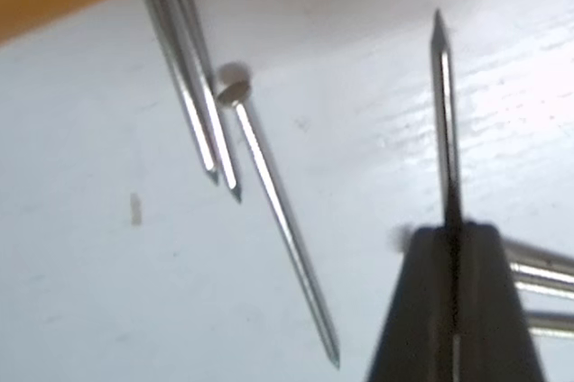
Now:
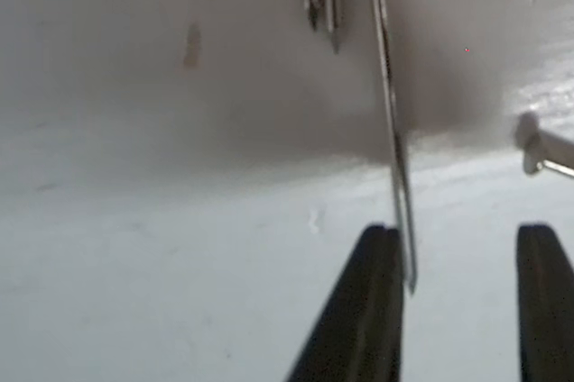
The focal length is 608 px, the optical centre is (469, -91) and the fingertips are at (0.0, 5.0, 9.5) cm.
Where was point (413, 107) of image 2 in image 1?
[308, 231]
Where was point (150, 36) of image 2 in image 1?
[102, 209]
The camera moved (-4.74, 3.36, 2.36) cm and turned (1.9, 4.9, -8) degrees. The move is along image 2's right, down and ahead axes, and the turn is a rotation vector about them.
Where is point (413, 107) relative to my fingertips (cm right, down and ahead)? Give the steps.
Match in image 1: (308, 231)
Lens distortion: small
With the camera's turn undone = (308, 231) rotated by (-1.9, -4.9, 8) degrees = (200, 237)
Parallax in x = 200 − 413 = -213 px
Pixels from centre = 200 − 469 = -269 px
Depth = (focal length × move right − pixels from centre × move ahead) ÷ parallax = (608 × (-4.74) − (-269) × 2.36) ÷ (-213) = (-2881.92 − (-634.84)) ÷ (-213) = -2247.08 ÷ (-213) = 10.5 cm
Right of the camera ≈ -1.0 cm
Down from the camera ≈ 3.2 cm
Offset = (right, down, depth) − fingertips = (-1.0, 3.2, 10.5) − (0.0, 5.0, 9.5) = (-1.0, -1.8, 1.0) cm
Between the fingers? no
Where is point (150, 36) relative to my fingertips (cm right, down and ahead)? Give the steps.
Match in image 1: (102, 209)
Lens distortion: small
With the camera's turn undone = (102, 209) rotated by (-1.9, -4.9, 8) degrees = (-24, 192)
Parallax in x = -24 − 150 = -174 px
Pixels from centre = -24 − 469 = -493 px
Depth = (focal length × move right − pixels from centre × move ahead) ÷ parallax = (608 × (-4.74) − (-493) × 2.36) ÷ (-174) = (-2881.92 − (-1163.48)) ÷ (-174) = -1718.44 ÷ (-174) = 9.9 cm
Right of the camera ≈ -5.2 cm
Down from the camera ≈ 1.9 cm
Offset = (right, down, depth) − fingertips = (-5.2, 1.9, 9.9) − (0.0, 5.0, 9.5) = (-5.2, -3.1, 0.4) cm
Between the fingers? no
